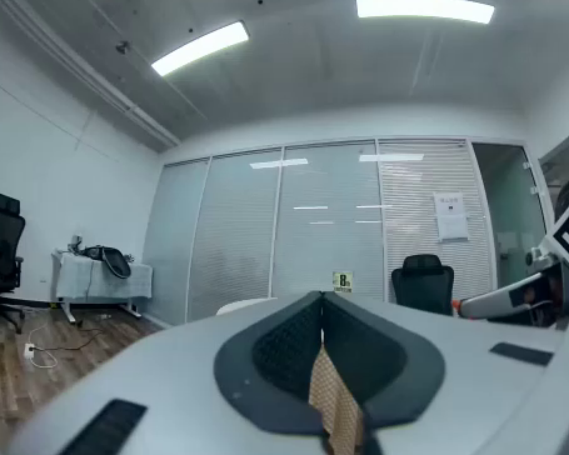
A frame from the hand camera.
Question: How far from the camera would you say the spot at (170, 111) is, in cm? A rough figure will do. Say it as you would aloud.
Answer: two hundred seventy-five centimetres

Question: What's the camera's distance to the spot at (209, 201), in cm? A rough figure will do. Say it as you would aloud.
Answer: two hundred thirty-eight centimetres

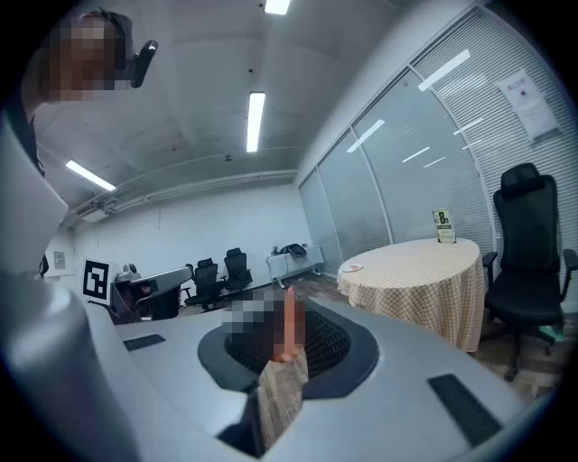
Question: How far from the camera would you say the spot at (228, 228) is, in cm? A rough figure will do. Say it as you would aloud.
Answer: three hundred nineteen centimetres

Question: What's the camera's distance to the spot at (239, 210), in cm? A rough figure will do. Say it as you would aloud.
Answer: three hundred thirty-four centimetres

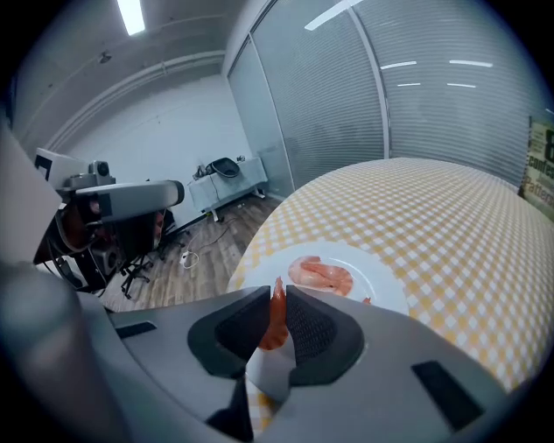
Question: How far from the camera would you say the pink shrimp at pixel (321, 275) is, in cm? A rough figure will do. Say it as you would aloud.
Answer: twelve centimetres

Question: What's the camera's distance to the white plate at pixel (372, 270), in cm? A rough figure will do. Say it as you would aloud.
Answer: eleven centimetres

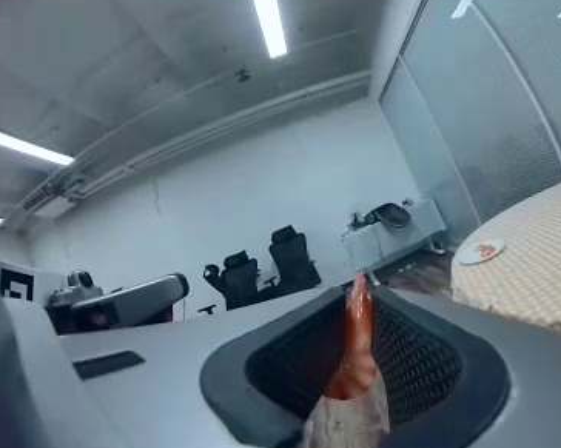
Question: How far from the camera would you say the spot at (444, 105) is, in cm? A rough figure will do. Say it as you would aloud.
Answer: one hundred forty-nine centimetres

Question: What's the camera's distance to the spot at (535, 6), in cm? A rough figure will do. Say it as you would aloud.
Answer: thirty-five centimetres

